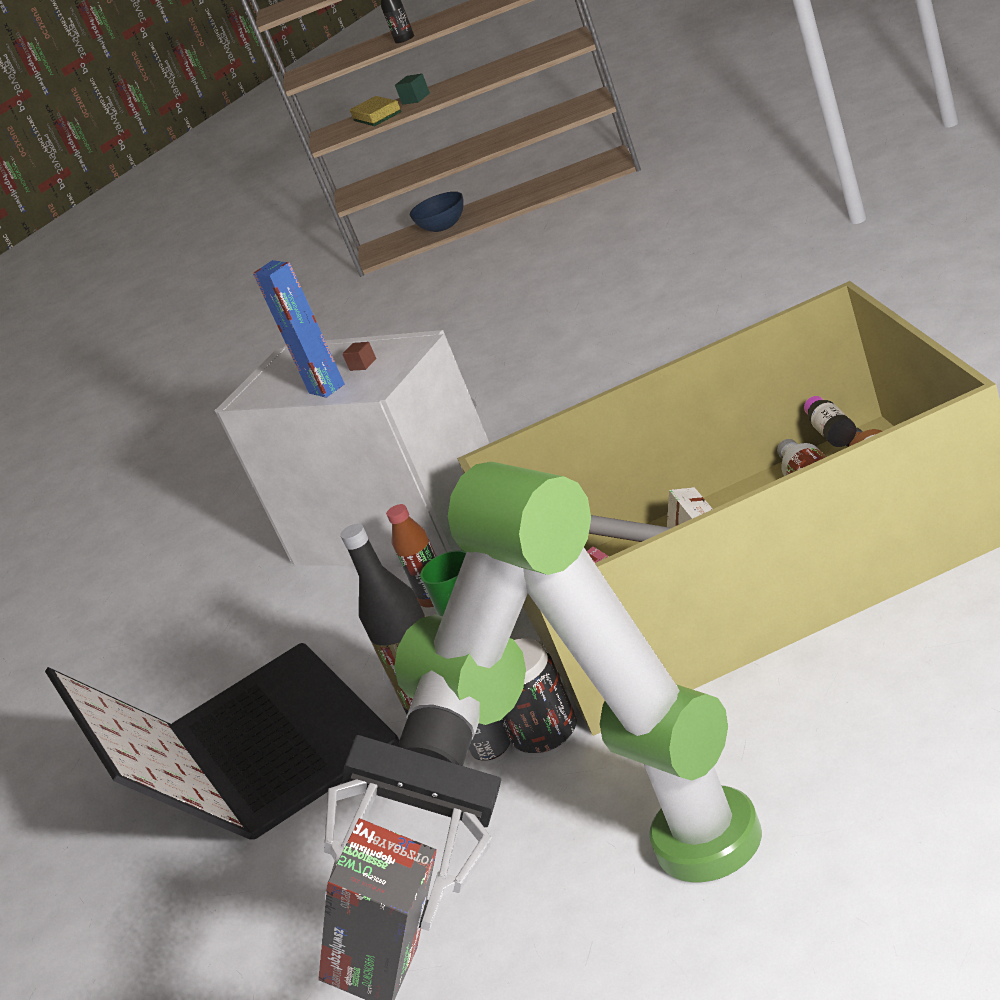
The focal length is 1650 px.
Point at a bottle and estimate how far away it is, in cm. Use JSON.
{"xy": [411, 549], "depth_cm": 234.3}
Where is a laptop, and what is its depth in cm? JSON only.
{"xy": [234, 742], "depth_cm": 225.9}
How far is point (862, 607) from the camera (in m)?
2.043
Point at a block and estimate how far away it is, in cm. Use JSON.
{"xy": [359, 356], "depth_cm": 242.1}
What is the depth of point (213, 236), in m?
4.206
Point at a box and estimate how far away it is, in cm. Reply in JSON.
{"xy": [299, 328], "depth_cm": 234.7}
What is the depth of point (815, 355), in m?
2.327
